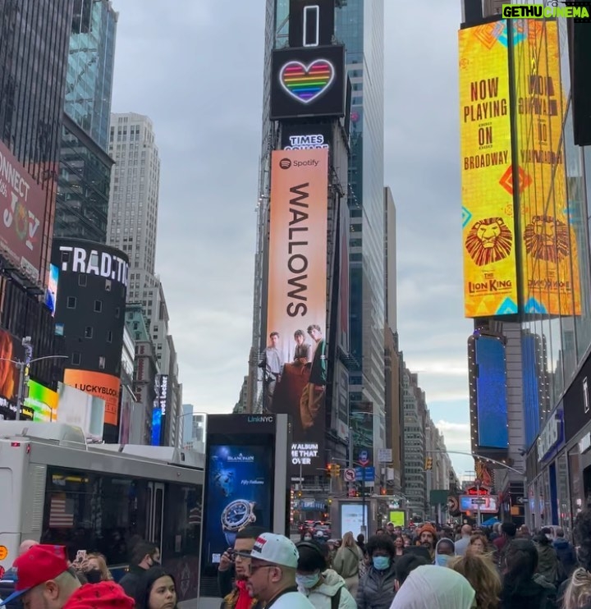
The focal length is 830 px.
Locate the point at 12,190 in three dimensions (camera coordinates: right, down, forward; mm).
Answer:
(-19788, -7955, 58031)

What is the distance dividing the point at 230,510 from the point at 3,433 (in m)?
4.40

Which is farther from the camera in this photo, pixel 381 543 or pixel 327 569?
pixel 381 543

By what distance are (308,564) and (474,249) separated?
57.3 m

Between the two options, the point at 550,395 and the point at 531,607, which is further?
the point at 550,395

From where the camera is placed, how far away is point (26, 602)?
13.0 feet

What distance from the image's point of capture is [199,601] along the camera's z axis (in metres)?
15.1

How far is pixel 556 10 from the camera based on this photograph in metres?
23.4

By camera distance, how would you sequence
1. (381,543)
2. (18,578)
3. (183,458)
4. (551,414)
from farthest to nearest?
(551,414) → (183,458) → (381,543) → (18,578)

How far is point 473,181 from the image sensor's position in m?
63.8

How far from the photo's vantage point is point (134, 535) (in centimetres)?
1599

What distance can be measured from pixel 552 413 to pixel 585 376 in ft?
31.1

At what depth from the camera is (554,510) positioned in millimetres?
31453

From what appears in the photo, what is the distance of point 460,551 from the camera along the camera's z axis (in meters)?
11.7

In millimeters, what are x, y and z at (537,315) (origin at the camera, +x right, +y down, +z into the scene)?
(10940, 502, 37531)

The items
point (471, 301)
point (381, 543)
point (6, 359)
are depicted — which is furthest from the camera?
point (471, 301)

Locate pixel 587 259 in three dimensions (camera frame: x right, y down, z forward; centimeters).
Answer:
(699, -107, 1986)

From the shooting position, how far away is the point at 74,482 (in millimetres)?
14133

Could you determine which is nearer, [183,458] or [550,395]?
[183,458]

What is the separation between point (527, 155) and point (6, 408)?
3462 centimetres

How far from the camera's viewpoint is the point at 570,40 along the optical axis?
395 inches

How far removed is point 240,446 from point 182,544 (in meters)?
3.66

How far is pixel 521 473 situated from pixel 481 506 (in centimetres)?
1318
